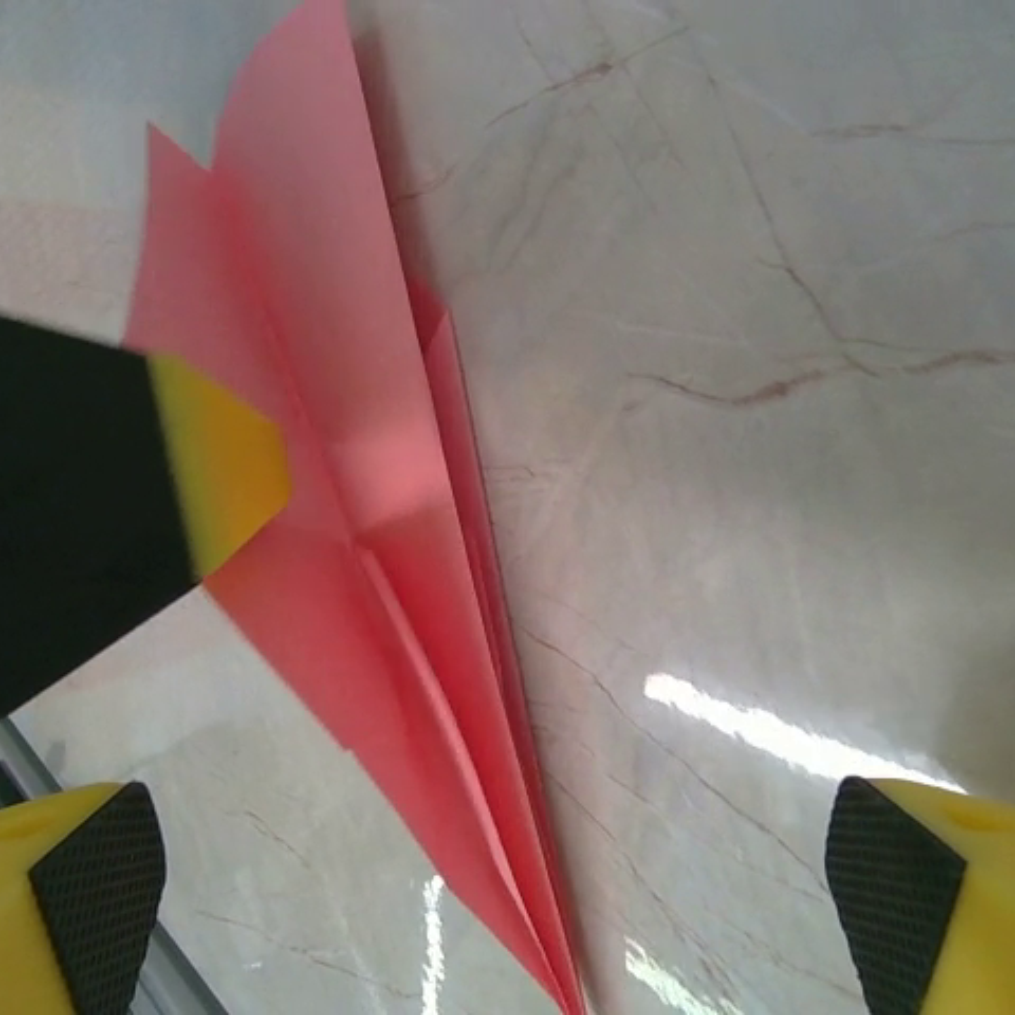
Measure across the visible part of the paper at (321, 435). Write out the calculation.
Physical span: about 18.3 cm
Edges: (219, 125), (482, 920)
Span in pixels = sqrt((482 - 219)^2 + (920 - 125)^2) = 837 px
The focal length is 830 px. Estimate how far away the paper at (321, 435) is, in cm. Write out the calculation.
Distance = focal length * physical span / span in pixels = 830 * 18.3 / 837 = 18.1 cm
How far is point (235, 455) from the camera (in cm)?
13.7
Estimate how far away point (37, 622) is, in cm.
11.2
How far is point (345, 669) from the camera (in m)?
0.172
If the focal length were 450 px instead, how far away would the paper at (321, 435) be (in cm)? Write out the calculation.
Distance = focal length * physical span / span in pixels = 450 * 18.3 / 837 = 9.8 cm
